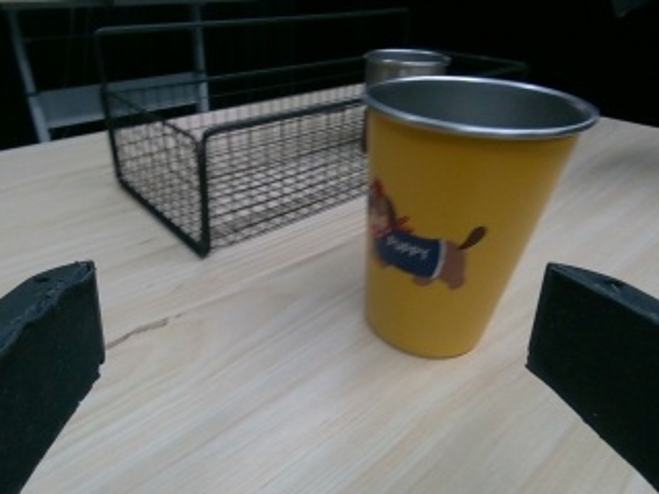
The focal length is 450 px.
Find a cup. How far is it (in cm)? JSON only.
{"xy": [474, 136], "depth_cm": 14.3}
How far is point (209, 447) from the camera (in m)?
0.17
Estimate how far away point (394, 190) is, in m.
0.17
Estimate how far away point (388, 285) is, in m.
0.20
